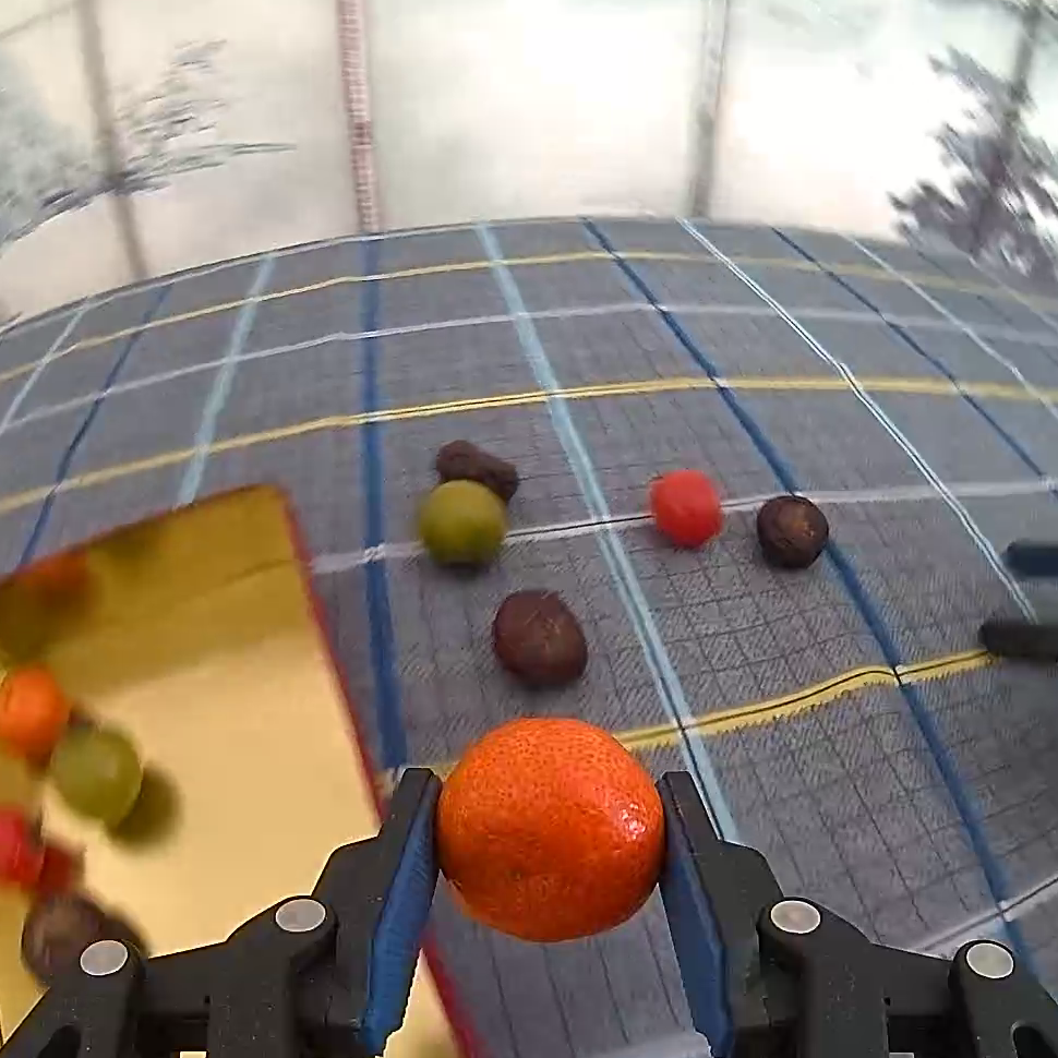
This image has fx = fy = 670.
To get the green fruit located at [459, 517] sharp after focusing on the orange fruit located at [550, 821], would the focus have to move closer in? No.
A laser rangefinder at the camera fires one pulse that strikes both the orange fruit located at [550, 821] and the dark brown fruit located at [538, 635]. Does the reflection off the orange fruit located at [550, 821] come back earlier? Yes.
